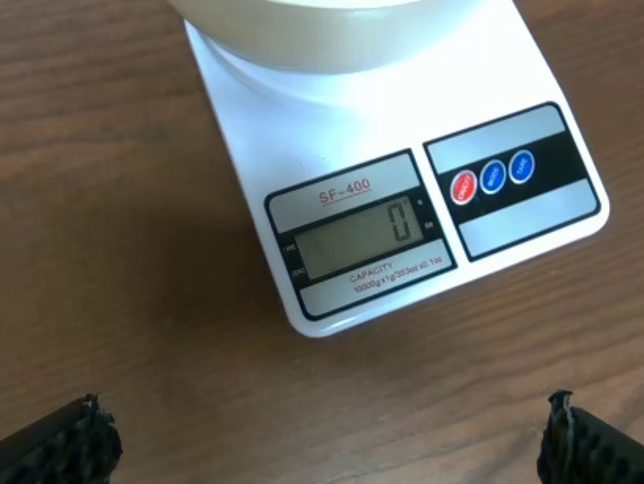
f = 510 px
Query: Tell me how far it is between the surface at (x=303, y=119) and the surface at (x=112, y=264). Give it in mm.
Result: About 104 mm
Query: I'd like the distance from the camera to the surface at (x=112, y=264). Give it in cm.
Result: About 22.5 cm
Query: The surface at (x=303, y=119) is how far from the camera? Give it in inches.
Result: About 8.7 in
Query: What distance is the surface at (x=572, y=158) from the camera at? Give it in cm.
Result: About 22.7 cm
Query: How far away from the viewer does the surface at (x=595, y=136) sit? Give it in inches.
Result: About 9.9 in
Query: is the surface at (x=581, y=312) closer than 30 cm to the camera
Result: Yes
